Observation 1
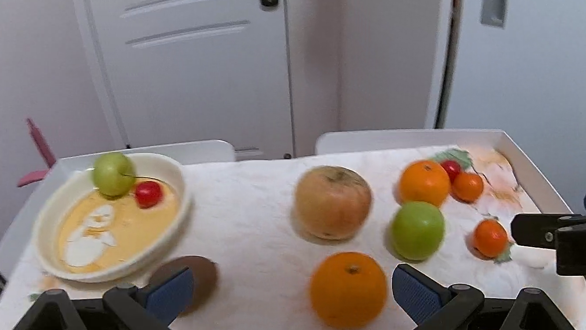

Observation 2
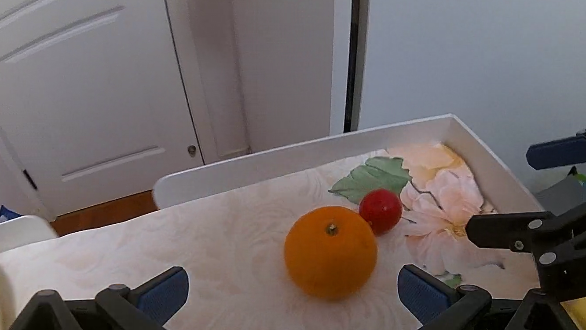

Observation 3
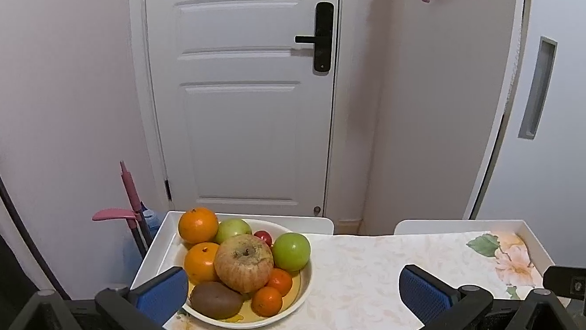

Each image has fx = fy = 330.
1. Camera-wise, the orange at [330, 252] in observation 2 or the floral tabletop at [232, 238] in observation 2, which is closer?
Looks like the orange.
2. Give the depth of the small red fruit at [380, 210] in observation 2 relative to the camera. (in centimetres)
Depth: 23.1 cm.
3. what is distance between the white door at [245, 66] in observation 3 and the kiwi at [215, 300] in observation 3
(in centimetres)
Estimated: 107.4 cm.
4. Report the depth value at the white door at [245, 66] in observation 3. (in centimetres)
It's about 123.7 cm away.
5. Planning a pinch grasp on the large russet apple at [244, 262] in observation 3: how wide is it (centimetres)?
Somewhere near 7.1 cm.
